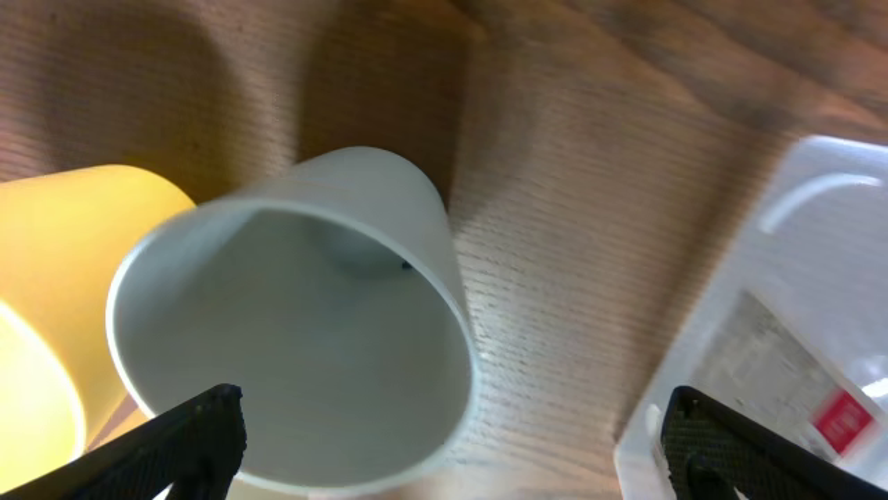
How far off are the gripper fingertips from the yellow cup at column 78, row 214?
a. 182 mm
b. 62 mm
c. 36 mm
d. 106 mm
d. 106 mm
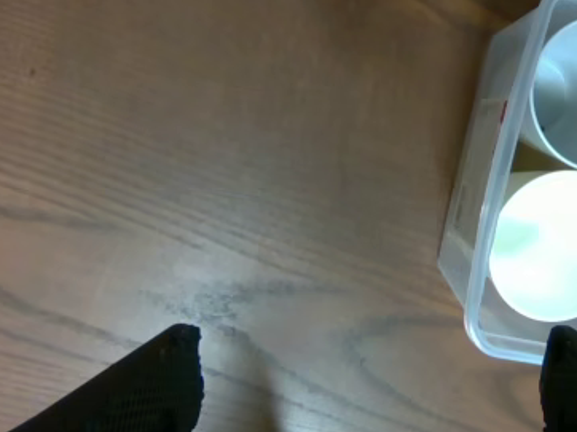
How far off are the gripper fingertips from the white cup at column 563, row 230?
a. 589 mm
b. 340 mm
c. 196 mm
c. 196 mm
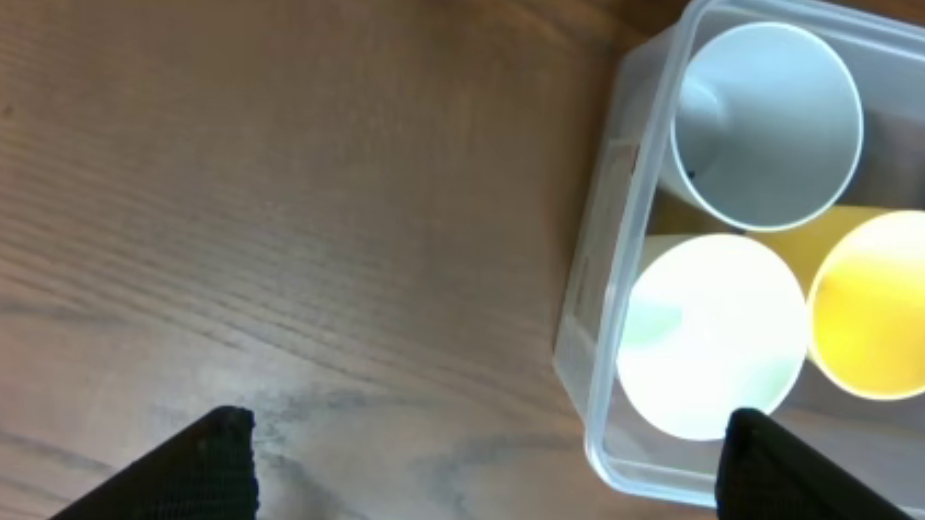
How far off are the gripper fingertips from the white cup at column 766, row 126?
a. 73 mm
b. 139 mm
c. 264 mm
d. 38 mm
c. 264 mm
